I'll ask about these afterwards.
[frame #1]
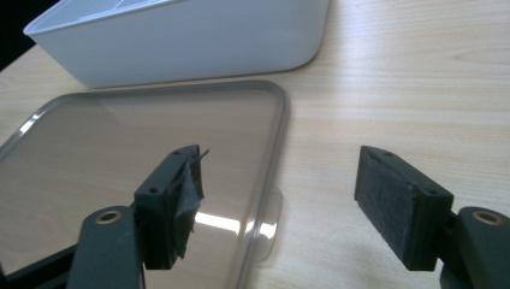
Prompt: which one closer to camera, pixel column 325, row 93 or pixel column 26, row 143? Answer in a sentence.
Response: It's pixel column 325, row 93.

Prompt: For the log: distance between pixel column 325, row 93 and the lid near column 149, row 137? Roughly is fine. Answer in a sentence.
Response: It comes to 16 cm.

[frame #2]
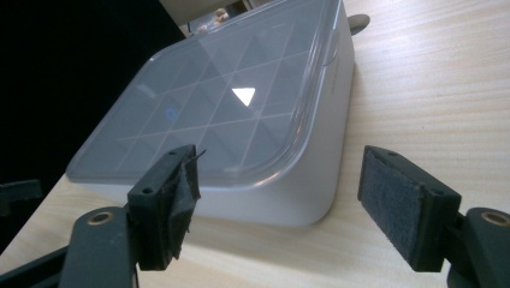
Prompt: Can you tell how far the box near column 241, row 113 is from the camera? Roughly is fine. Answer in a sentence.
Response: The box near column 241, row 113 sits about 23 cm away.

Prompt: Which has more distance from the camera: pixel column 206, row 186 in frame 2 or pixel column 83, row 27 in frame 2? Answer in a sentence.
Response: Pixel column 83, row 27 in frame 2 is further away.

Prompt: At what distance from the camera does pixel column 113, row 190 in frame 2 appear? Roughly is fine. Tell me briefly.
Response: Close to 27 cm.

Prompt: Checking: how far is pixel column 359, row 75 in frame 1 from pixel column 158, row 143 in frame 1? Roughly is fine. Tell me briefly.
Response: 18 cm or so.

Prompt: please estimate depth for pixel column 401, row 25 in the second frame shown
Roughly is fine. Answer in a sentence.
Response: I'd say 29 cm.

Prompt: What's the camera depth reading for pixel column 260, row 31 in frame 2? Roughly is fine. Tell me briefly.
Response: 30 cm, roughly.

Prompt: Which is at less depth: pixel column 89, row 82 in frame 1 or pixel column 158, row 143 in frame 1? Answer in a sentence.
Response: I'd say pixel column 158, row 143 in frame 1.

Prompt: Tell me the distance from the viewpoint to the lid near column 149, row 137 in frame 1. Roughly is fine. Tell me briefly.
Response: Roughly 23 cm.

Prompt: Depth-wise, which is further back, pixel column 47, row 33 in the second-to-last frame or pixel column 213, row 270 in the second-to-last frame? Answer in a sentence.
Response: Pixel column 47, row 33 in the second-to-last frame is further away.

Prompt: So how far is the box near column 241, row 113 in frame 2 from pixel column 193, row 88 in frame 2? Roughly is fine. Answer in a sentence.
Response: It's about 10 cm.

